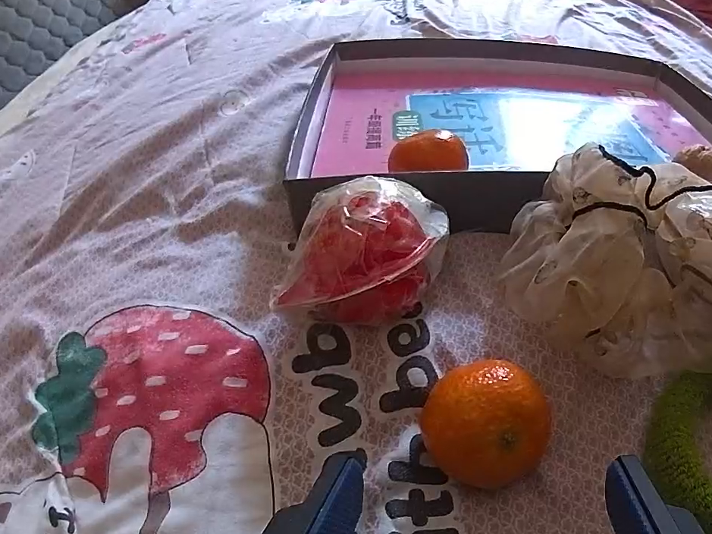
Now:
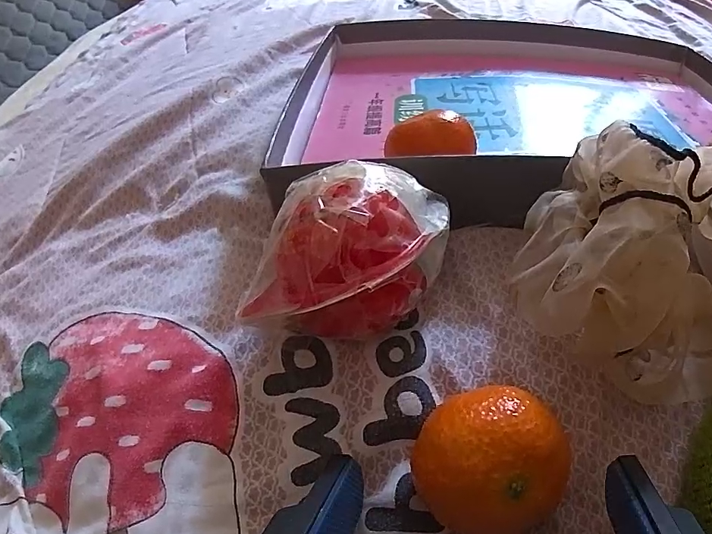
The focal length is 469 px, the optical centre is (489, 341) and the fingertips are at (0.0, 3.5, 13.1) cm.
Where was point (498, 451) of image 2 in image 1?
[493, 407]
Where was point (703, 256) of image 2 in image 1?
[662, 254]
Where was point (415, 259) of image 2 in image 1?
[423, 258]
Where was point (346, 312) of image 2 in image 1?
[368, 301]
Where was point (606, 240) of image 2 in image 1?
[578, 242]
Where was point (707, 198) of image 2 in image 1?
[661, 206]
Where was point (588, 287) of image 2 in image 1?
[563, 280]
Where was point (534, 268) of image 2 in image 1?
[518, 266]
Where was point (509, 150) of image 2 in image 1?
[497, 164]
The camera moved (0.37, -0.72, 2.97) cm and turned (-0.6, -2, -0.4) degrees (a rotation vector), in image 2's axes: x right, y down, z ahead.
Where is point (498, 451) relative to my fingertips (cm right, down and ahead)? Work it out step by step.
Match in image 1: (493, 407)
Lens distortion: small
Without the rotation = (493, 407) rotated by (0.6, 2, 0.4) degrees = (509, 402)
Shift in y = 402 - 451 = -49 px
Pixels from centre = 402 - 341 = 61 px
Depth = (focal length · move down - pixels from centre · move ahead) / shift = (469 · (-0.72) - 61 · 2.97) / (-49) = (-337.68 - 181.17) / (-49) = -518.85 / (-49) = 10.6 cm
Right of the camera = (x - centre x) · depth / focal length = (498 - 489) · 10.6 / 469 = 0.2 cm
Down from the camera = (y - centre y) · depth / focal length = (451 - 341) · 10.6 / 469 = 2.5 cm
From the fingertips = (right, down, depth) - fingertips = (0.2, 2.5, 10.6) - (0.0, 3.5, 13.1) = (0.2, -1.0, -2.5) cm
Between the fingers? maybe
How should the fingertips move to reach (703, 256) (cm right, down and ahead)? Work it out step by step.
Match in image 1: (662, 254)
Lens distortion: too large to triangulate
Depth by eye ≈ 11.9 cm
Right of the camera ≈ 5.9 cm
Down from the camera ≈ -2.4 cm
From the fingertips = (right, down, depth) - fingertips = (5.9, -2.4, 11.9) - (0.0, 3.5, 13.1) = (5.9, -5.9, -1.2) cm
Between the fingers? no
